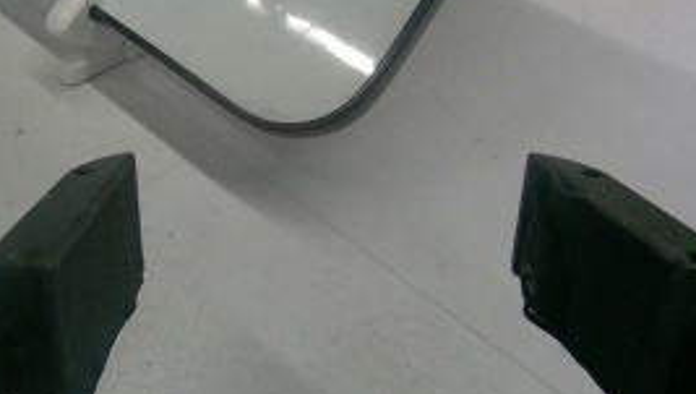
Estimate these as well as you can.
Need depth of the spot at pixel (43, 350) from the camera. 6.6 centimetres.
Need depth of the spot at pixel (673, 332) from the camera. 7.5 centimetres.
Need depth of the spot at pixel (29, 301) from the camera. 6.4 centimetres.
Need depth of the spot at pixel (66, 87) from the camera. 20.7 centimetres.
